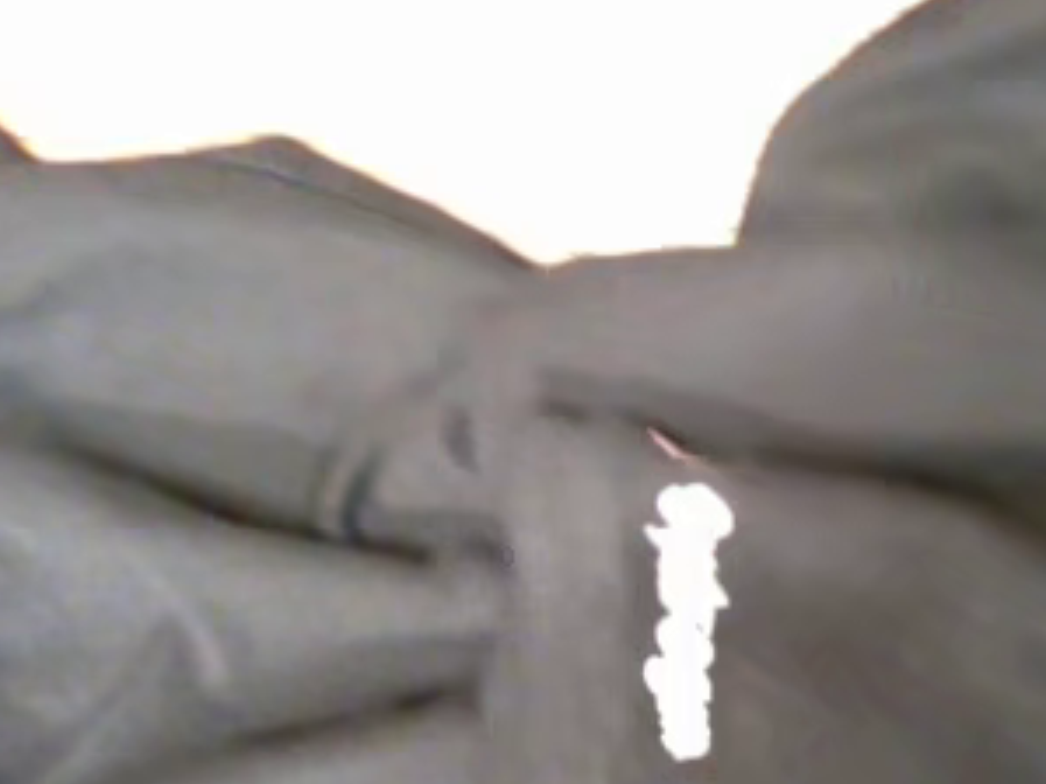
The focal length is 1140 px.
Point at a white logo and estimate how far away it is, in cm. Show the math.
Location: (697, 516)
Opposite edges: (668, 753), (693, 484)
Size in the image = √((693 − 668)² + (753 − 484)²) = 270 px
Real size ≈ 5.7 cm
Distance = focal length × real size / size in the image = 1140 × 5.7 / 270 = 24.1 cm
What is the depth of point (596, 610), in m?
0.239
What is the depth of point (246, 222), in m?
0.262
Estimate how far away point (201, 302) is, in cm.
26.8
